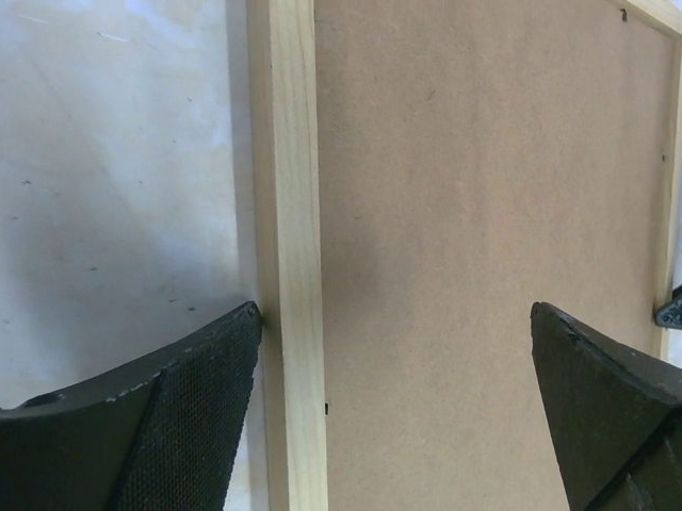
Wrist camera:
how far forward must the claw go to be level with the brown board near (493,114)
About 112 millimetres along the axis.
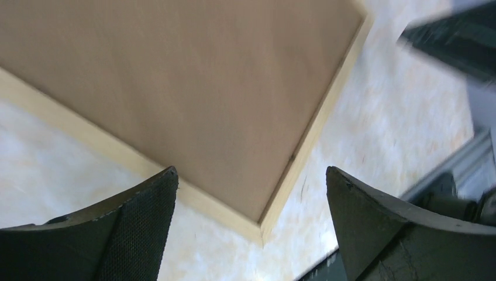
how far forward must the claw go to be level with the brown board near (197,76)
About 117 millimetres along the axis.
